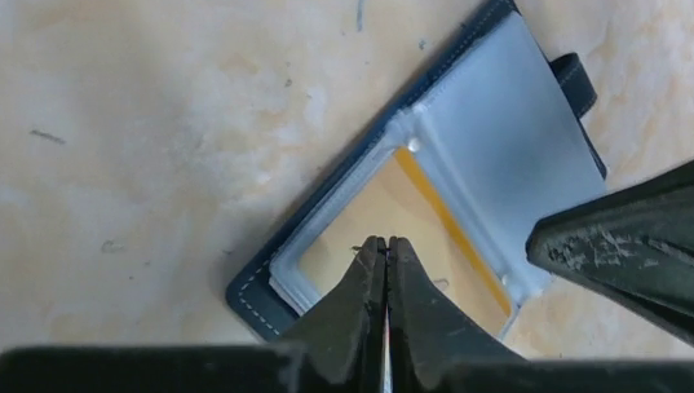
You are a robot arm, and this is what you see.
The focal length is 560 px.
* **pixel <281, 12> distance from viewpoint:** 0.17 m.
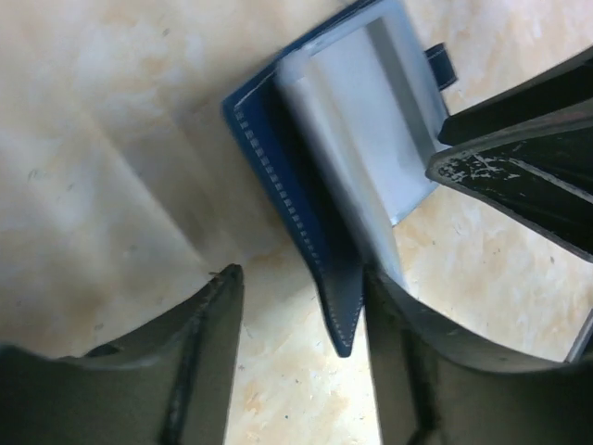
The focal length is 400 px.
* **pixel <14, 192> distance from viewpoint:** 0.13 m.
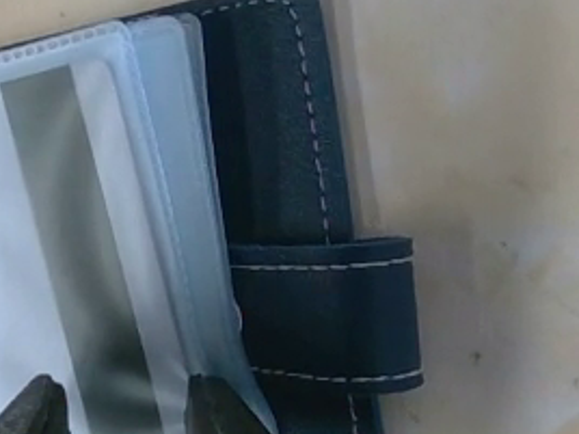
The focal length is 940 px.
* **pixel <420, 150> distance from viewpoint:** 0.14 m.
